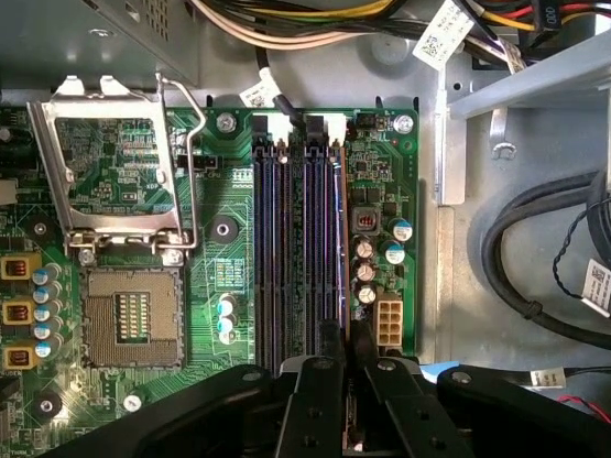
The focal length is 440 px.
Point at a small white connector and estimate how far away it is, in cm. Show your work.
Pixel: (389, 317)
Endpoints: (388, 294), (388, 348)
Apparent size = 348 - 294 = 54 px
Physical size ≈ 2.1 cm
Depth = focal length · physical size / apparent size = 440 · 2.1 / 54 = 17.1 cm
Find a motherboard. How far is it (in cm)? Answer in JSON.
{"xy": [228, 294], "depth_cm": 18.0}
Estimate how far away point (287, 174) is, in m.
0.17
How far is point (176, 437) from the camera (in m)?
0.08
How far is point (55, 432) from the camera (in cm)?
18.2
